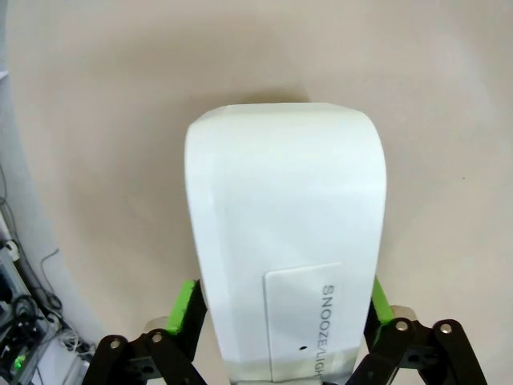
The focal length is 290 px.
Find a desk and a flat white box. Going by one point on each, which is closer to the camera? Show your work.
Desk: at (97, 120), depth ~ 11.9 cm
Flat white box: at (284, 201), depth ~ 6.9 cm
Depths: 6.9 < 11.9
Closer to the camera: flat white box
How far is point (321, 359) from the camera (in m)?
0.094
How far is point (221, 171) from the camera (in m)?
0.066
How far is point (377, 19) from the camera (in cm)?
10.4
